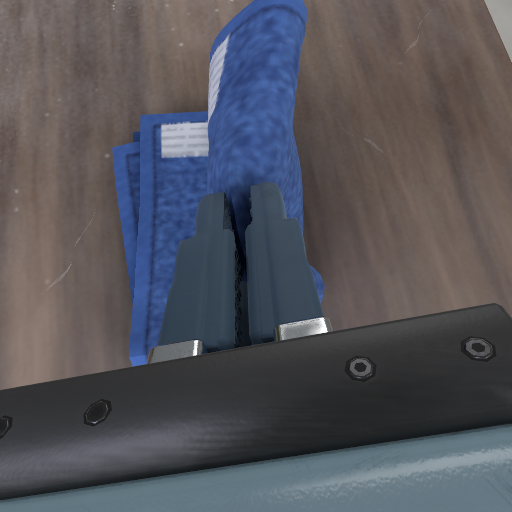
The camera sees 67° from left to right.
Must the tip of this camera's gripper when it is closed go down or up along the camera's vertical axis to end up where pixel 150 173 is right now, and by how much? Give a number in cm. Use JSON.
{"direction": "up", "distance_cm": 3.6}

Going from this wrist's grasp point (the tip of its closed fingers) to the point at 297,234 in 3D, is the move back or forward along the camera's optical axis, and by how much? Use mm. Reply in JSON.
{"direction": "back", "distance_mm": 42}

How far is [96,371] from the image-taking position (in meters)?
0.23

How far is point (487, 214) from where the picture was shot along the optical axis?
0.834 ft

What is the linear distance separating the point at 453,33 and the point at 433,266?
18.9 centimetres

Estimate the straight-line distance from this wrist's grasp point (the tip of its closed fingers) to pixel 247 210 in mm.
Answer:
8

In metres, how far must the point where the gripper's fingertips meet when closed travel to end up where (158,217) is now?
0.09

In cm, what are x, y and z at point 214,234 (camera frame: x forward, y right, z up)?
(12.1, -1.3, 0.7)

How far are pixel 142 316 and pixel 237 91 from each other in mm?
124

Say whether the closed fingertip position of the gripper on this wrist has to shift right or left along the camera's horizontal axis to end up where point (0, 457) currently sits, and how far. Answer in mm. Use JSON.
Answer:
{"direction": "left", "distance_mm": 36}

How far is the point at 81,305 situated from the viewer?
0.773 ft

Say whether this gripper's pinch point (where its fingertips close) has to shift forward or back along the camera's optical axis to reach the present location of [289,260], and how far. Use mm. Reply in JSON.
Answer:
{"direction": "back", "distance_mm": 51}

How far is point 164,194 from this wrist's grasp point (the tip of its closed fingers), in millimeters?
99

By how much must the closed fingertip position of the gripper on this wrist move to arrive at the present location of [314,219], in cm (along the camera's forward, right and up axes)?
(10.0, 4.2, 0.9)

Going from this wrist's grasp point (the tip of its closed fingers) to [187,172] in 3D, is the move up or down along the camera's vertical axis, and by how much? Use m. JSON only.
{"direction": "up", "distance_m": 0.037}

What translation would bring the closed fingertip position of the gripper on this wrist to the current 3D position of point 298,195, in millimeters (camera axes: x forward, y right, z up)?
(51, 26, 17)

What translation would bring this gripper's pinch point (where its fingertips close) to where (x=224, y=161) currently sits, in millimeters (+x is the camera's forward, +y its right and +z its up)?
(-8, -8, 21)

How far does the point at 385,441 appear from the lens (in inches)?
2.09

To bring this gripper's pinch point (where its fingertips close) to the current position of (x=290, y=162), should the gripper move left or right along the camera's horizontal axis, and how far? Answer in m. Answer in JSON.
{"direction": "right", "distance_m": 0.019}

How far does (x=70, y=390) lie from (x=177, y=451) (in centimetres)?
2.6
